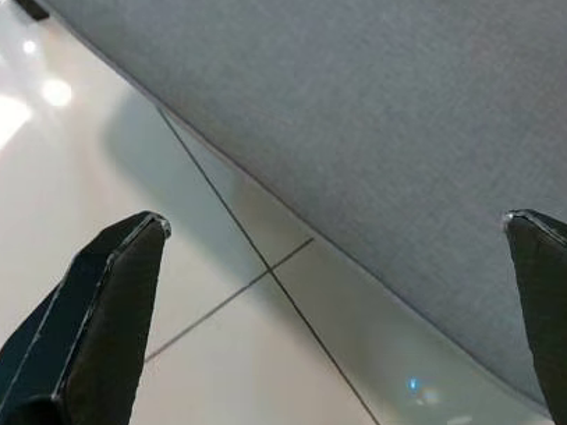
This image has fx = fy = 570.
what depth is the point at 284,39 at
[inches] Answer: 14.0 inches
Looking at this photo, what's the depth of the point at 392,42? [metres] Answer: 0.333 metres
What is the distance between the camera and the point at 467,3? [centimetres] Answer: 31.8 centimetres
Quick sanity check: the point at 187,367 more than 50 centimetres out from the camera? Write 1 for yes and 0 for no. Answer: 1
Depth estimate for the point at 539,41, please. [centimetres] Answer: 30.4 centimetres
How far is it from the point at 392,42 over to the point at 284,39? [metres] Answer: 0.068 metres
